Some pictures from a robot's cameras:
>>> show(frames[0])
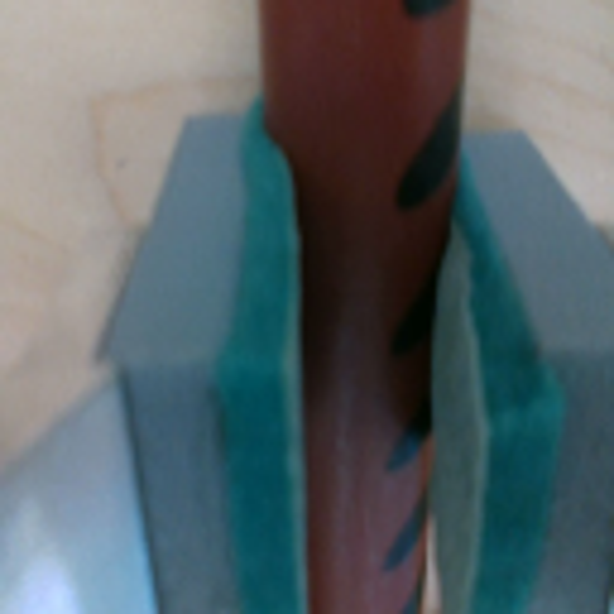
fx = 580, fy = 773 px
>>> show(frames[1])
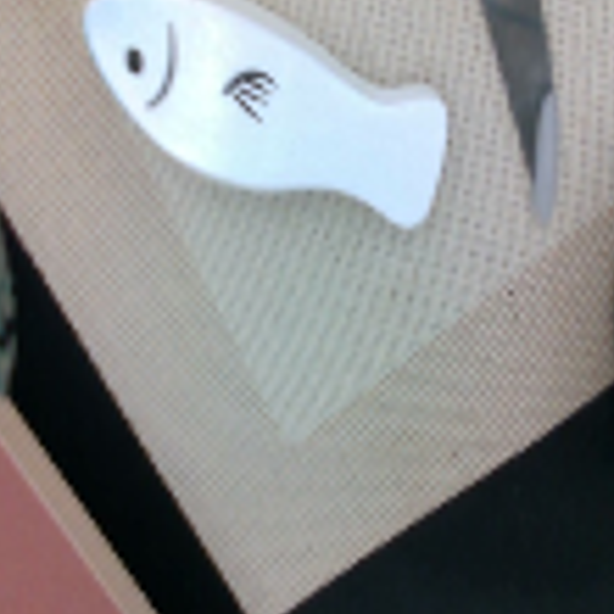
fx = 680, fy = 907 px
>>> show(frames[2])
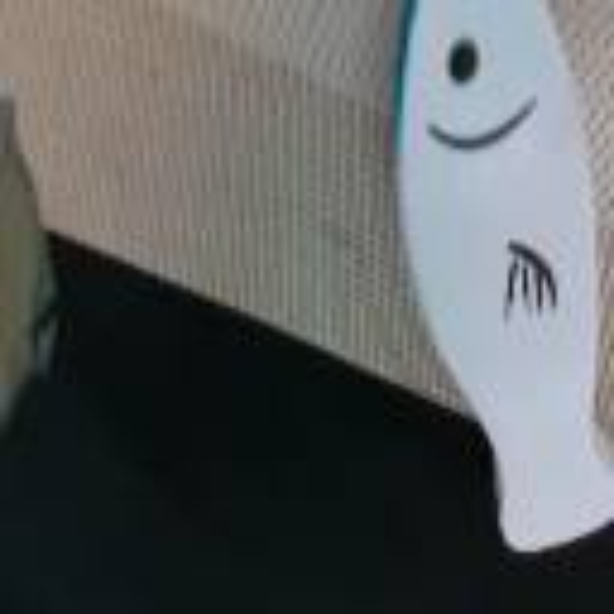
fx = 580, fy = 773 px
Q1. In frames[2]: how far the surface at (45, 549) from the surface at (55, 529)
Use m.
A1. 0.005 meters

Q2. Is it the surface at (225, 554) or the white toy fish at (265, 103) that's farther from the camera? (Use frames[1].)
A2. the surface at (225, 554)

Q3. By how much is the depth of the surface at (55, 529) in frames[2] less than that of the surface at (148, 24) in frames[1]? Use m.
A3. 0.037 meters

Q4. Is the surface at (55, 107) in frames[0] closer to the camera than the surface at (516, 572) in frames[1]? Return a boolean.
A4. true

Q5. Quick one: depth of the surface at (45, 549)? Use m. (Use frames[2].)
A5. 0.148 meters

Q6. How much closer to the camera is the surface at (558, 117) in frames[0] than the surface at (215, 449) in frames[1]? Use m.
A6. 0.140 meters

